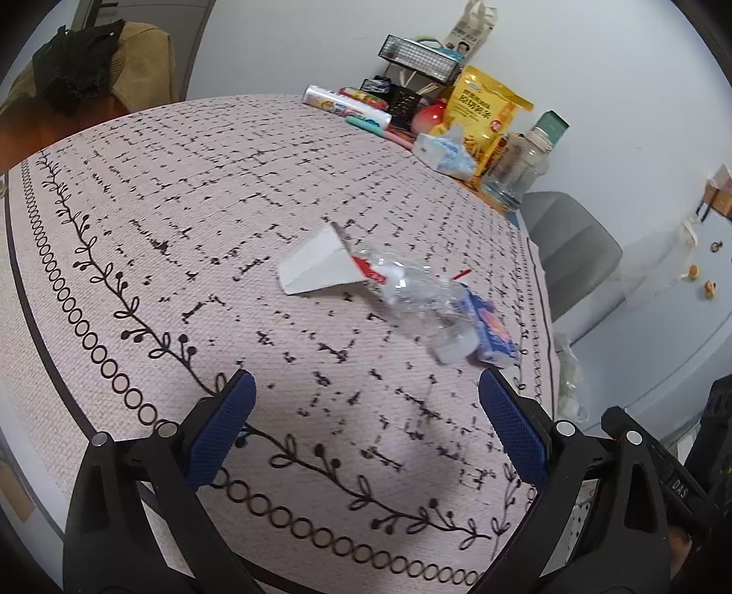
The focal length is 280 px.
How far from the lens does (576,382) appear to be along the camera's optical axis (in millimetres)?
819

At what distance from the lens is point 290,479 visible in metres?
0.10

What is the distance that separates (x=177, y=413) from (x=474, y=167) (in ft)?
2.23

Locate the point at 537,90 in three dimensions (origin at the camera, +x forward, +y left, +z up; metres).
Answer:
(0.661, -0.612, 0.719)

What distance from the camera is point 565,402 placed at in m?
0.80

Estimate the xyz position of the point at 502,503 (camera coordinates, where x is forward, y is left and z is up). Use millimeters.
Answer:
(132, -92, -142)

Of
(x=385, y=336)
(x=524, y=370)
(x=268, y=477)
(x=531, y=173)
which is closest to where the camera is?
(x=268, y=477)

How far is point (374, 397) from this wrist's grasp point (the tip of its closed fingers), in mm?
35

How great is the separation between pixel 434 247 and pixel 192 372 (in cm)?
26.0

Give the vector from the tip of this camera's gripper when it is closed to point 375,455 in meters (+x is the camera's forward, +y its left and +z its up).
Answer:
(0.000, -0.006, -0.051)

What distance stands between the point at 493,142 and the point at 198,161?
27.95 inches

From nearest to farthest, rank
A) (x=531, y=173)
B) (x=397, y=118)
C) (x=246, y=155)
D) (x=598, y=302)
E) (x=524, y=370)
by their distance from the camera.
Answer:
(x=524, y=370)
(x=246, y=155)
(x=531, y=173)
(x=397, y=118)
(x=598, y=302)

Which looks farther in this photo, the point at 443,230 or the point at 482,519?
the point at 443,230

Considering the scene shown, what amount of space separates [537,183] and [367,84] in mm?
713

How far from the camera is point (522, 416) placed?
0.243 ft

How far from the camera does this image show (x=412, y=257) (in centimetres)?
26.8

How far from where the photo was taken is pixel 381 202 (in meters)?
0.32

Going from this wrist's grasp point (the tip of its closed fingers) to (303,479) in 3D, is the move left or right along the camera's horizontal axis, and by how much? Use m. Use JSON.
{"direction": "left", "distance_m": 0.029}

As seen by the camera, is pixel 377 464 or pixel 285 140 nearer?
pixel 377 464

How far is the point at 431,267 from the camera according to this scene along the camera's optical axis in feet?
0.89

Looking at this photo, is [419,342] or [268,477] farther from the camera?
[419,342]

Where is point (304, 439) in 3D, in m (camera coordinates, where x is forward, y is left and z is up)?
(0.122, 0.030, -0.072)

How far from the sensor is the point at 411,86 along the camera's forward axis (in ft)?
2.36

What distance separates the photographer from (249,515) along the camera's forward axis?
86 millimetres

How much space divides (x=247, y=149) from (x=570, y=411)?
1194mm

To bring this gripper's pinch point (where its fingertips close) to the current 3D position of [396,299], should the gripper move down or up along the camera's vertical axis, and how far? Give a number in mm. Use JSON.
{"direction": "up", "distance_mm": 30}

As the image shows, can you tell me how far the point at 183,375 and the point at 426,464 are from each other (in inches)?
5.50
